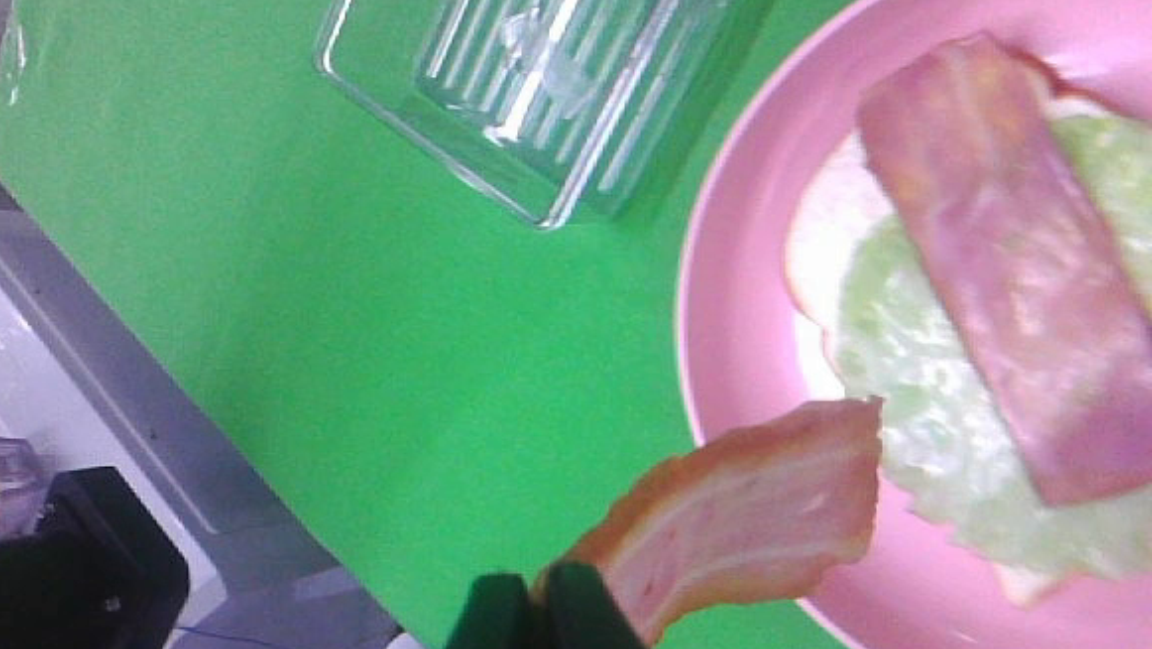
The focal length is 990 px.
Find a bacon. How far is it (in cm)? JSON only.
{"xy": [1022, 257], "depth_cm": 26.1}
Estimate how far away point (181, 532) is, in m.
1.047
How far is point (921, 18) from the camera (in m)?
0.286
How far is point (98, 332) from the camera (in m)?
1.188
